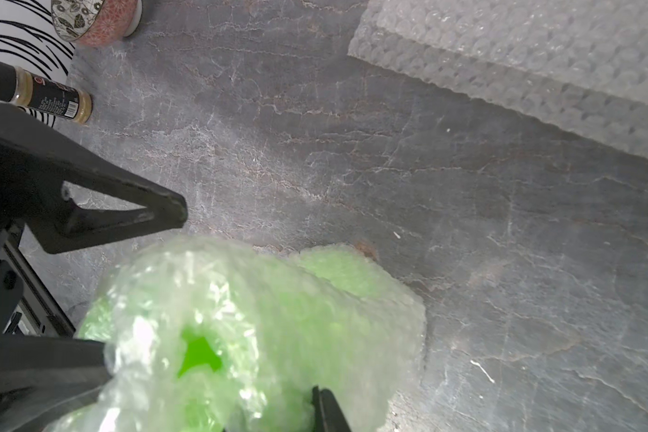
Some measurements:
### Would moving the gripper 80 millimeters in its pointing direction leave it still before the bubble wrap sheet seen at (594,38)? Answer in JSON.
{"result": true}

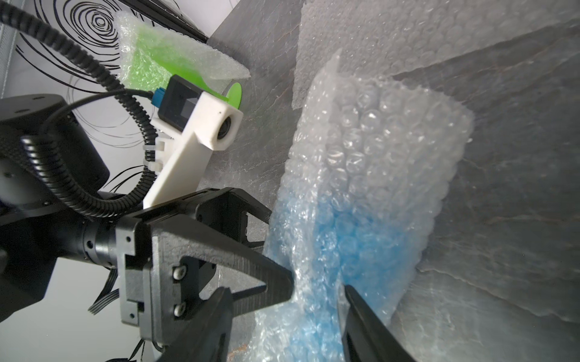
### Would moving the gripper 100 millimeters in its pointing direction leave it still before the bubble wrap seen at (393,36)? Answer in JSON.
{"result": true}

